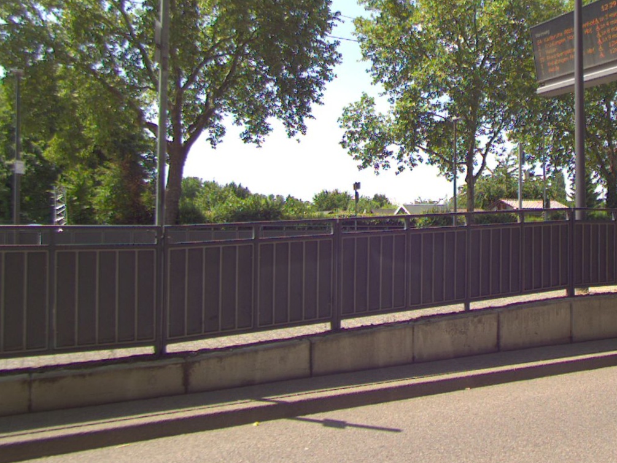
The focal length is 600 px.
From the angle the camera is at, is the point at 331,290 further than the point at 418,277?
No

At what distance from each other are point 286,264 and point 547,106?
31685 millimetres

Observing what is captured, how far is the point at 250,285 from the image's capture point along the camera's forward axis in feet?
16.3

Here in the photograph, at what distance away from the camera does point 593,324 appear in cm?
634

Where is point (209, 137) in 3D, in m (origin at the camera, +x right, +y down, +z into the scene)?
(-5.04, -4.70, 32.41)

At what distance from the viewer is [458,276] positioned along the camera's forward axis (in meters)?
5.80

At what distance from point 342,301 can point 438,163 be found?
34.9 m

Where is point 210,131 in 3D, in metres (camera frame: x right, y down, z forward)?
(-4.98, -4.98, 32.22)

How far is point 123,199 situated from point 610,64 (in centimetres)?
3055

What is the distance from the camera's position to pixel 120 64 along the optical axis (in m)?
26.5

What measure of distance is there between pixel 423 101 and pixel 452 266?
89.6 ft

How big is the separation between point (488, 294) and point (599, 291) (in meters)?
1.36

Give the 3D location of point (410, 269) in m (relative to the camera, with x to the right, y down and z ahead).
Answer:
(0.96, 0.34, 5.59)

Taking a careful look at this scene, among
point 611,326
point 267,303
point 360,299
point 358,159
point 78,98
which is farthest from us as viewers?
point 358,159

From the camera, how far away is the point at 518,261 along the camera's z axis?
6085mm

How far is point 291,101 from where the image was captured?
32.3m

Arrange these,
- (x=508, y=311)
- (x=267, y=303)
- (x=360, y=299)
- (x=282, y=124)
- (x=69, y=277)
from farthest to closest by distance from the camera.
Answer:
(x=282, y=124) > (x=508, y=311) > (x=360, y=299) > (x=267, y=303) > (x=69, y=277)

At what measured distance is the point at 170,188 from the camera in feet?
97.4

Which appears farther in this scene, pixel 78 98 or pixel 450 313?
pixel 78 98

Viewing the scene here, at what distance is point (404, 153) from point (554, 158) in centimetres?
1293

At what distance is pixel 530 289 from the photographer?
6.24 meters

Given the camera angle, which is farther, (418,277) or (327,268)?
(418,277)

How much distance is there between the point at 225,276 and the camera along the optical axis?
4.93 metres
